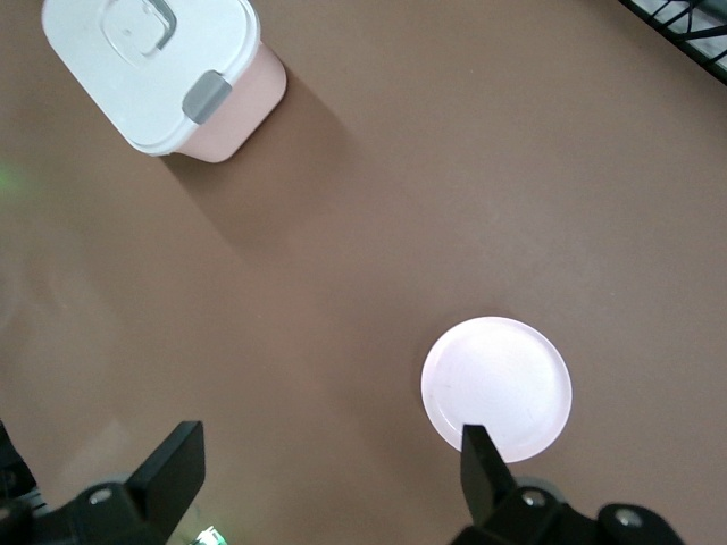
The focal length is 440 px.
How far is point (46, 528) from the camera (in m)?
0.102
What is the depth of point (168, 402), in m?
0.725
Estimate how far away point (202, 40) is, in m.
0.561
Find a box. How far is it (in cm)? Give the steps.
Location: (160, 68)
Edge pixels: (78, 81), (286, 81)
Apparent size = 286 - 78 = 208 px
True size ≈ 29.2 cm
Distance from the camera = focal length · true size / apparent size = 440 · 29.2 / 208 = 61.8 cm
